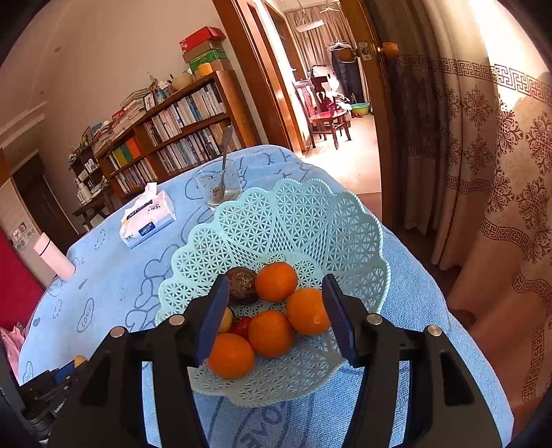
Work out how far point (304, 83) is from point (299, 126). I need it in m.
0.7 metres

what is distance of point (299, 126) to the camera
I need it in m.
2.3 metres

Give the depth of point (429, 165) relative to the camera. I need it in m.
0.7 metres

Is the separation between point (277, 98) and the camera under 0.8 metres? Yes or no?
no

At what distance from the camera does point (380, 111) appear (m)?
0.5 metres

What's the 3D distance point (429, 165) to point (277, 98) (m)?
1.0 metres

